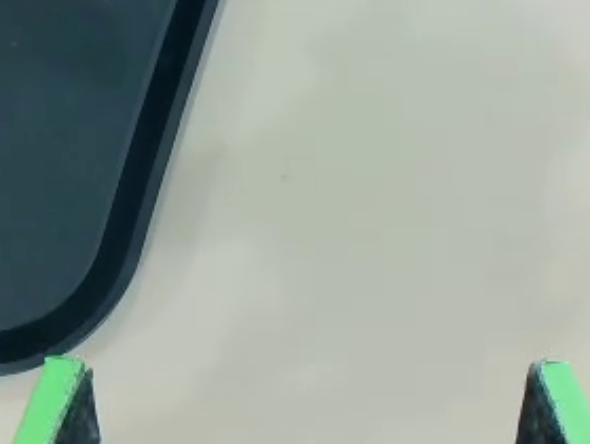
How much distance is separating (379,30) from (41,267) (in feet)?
0.534

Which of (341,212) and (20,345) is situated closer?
(20,345)

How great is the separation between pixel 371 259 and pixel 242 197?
5.8cm

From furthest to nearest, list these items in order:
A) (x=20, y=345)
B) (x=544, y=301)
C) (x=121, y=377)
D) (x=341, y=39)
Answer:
(x=544, y=301), (x=341, y=39), (x=121, y=377), (x=20, y=345)

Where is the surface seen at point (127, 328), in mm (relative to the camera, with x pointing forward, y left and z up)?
(278, 62, -40)

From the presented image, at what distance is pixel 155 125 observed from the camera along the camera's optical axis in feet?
0.883

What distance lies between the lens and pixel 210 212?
286 millimetres

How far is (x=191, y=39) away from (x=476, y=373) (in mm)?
184

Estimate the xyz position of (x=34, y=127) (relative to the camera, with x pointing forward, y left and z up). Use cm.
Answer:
(26.2, 9.4, 3.3)

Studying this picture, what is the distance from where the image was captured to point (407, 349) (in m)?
0.311

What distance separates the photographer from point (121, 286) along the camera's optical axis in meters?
0.264

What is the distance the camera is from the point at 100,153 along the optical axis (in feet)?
0.886

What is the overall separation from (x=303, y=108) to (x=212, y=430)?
0.428 feet

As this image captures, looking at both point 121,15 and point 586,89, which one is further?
point 586,89

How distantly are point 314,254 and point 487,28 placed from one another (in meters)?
0.125

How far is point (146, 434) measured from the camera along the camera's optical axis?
28.1 centimetres

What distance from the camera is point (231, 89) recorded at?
11.30 inches

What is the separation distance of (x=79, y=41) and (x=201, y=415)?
148mm

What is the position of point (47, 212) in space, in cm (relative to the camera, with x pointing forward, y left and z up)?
(26.5, 8.9, 0.2)

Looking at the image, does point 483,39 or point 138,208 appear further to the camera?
point 483,39

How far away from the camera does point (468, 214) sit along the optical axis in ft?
1.042

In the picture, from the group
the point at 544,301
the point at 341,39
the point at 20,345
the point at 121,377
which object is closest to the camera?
the point at 20,345

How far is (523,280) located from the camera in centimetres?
32.7
